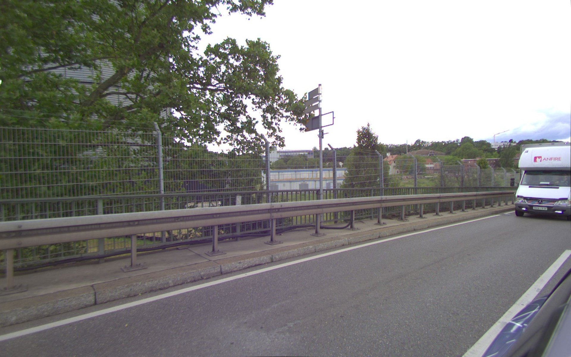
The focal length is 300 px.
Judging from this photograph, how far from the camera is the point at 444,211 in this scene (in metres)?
12.2

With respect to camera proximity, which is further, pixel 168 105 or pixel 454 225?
pixel 454 225

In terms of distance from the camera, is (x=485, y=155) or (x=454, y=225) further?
(x=485, y=155)

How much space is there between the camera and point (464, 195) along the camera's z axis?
12381mm

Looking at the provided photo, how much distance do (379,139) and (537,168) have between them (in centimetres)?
685

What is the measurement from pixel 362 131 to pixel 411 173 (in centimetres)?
355

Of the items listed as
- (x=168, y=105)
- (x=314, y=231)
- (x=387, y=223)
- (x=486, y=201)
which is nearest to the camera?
(x=168, y=105)

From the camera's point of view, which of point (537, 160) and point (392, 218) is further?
point (537, 160)

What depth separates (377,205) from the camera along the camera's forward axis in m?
8.26

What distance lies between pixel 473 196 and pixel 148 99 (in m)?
13.4

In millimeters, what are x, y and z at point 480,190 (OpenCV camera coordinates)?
(9145, 699, 13607)

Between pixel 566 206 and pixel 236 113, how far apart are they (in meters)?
12.9

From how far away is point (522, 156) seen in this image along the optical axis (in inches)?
530

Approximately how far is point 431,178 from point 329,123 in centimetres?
747

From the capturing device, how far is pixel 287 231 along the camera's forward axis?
1145 inches

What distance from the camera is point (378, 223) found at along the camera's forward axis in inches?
334

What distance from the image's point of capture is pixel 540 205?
11858 mm

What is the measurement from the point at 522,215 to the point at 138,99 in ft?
50.5

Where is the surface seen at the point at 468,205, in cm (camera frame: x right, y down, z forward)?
(912, 143, 1439)

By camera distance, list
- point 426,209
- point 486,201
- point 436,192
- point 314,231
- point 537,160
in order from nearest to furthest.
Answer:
point 436,192, point 426,209, point 537,160, point 486,201, point 314,231

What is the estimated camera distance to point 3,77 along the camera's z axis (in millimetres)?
5117

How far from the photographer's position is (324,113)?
768 centimetres

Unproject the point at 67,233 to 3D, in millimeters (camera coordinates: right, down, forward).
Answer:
(-22495, 5874, 31008)
